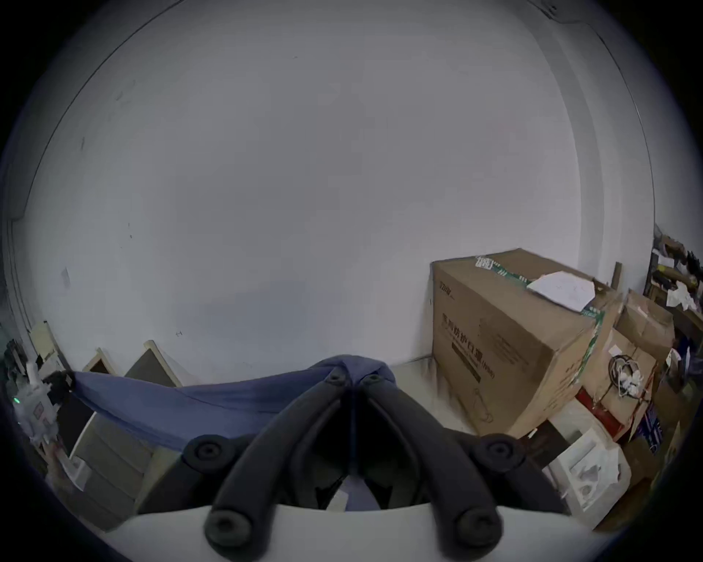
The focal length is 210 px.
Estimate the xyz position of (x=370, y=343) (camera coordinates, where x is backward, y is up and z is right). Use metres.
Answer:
(-0.928, -0.286, 0.087)

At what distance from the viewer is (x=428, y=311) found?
35.80 inches

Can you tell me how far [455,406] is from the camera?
0.669 meters

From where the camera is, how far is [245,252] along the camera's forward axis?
0.725 m

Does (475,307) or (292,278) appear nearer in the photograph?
(475,307)

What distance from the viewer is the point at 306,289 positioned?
806mm

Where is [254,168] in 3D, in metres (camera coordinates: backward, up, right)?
(-0.623, 0.402, -0.346)

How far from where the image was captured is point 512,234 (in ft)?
2.633

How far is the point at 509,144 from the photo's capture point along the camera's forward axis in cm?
63.3

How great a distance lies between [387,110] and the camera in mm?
585

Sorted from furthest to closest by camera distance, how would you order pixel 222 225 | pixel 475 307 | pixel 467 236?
pixel 467 236
pixel 222 225
pixel 475 307

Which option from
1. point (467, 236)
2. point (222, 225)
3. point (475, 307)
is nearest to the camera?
point (475, 307)

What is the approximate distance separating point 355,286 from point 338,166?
45.8 centimetres

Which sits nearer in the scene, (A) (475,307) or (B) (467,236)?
(A) (475,307)

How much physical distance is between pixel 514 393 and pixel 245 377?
1.129 meters

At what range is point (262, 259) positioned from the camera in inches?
29.30

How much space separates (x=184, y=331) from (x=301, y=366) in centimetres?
62.4

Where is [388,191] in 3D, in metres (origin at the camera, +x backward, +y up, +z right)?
(-0.701, 0.327, 0.133)

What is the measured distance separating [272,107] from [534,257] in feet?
4.108

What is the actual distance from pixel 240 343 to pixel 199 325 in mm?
227

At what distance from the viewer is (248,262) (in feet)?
2.430

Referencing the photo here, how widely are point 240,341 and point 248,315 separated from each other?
15.8 centimetres

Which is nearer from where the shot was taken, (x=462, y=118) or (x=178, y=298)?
(x=462, y=118)
